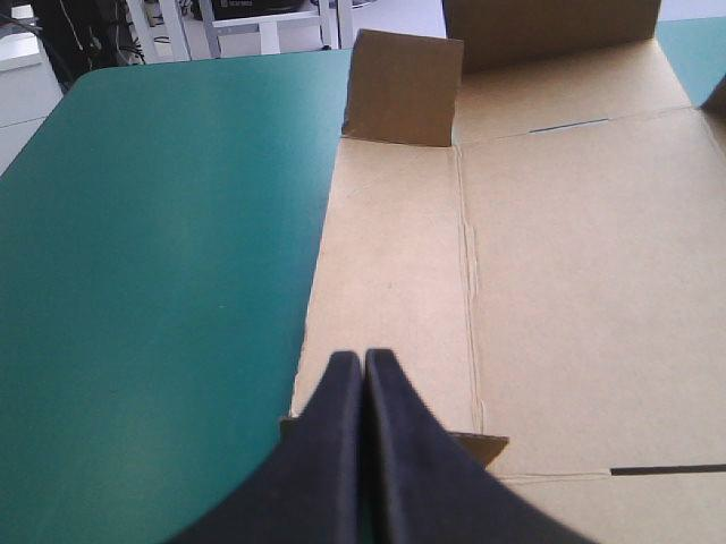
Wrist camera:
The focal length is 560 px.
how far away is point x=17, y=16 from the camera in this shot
Around 146 cm
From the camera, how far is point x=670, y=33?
Around 70 cm
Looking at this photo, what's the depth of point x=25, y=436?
Around 31 cm
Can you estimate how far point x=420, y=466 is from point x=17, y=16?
Around 176 cm
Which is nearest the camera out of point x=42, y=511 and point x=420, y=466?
Point x=420, y=466
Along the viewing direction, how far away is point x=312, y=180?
Around 49 cm
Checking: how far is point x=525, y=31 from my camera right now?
Around 38 cm
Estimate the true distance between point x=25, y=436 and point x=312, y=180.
Around 28 cm
